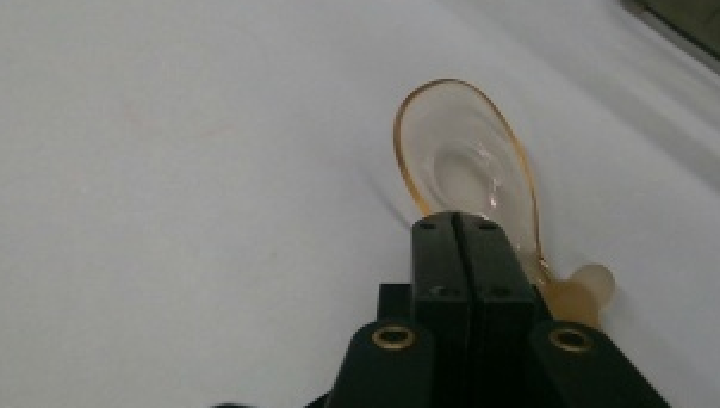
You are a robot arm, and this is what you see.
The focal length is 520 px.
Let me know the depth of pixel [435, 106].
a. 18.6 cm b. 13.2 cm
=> b.
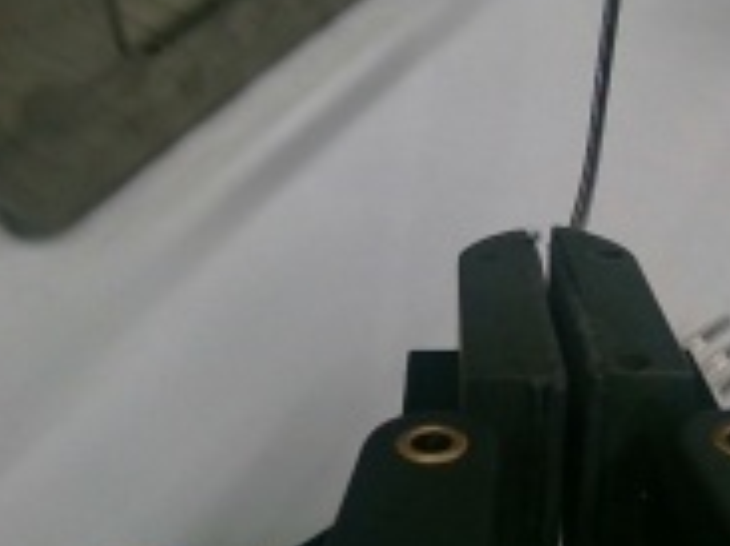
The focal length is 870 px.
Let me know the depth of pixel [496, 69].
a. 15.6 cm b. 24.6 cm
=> b.
